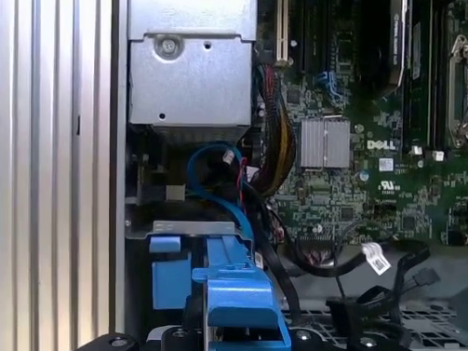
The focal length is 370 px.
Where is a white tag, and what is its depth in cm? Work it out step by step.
Position in the image: (370, 249)
Edge pixels: (368, 243), (383, 272)
Apparent size = sqrt((383 - 368)^2 + (272 - 243)^2) = 33 px
Actual size: about 2.0 cm
Depth = focal length * actual size / apparent size = 370 * 2.0 / 33 = 22.4 cm
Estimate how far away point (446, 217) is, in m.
0.336
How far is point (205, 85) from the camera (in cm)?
18.8
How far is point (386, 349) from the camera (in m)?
0.105
